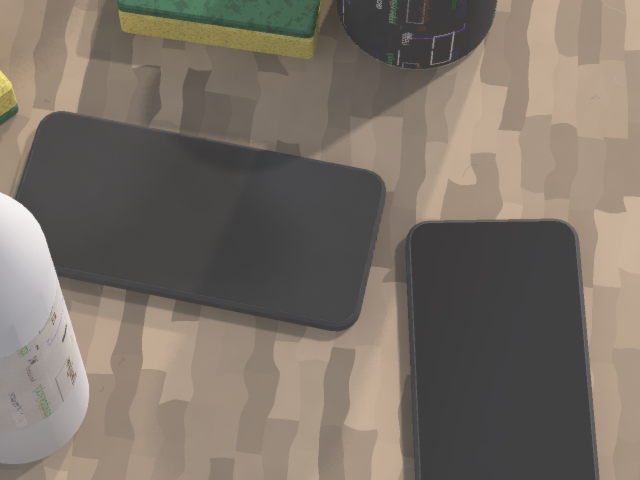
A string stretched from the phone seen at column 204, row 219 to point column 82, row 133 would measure 2.7 inches.
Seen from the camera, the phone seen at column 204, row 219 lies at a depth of 32.3 inches.
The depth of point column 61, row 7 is 34.5 inches.
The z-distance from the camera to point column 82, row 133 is 33.0 inches.
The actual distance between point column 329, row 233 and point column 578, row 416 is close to 5.2 inches.
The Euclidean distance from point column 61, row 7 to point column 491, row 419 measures 11.1 inches.
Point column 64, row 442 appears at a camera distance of 30.9 inches.
